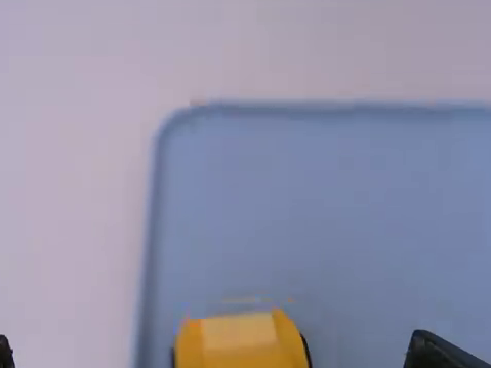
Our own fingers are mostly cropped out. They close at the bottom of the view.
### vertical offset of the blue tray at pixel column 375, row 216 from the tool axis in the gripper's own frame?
You'd move 0.040 meters down.

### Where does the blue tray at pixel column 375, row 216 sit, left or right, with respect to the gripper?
Right, no doubt.

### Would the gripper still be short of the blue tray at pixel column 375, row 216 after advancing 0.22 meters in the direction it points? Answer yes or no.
No.

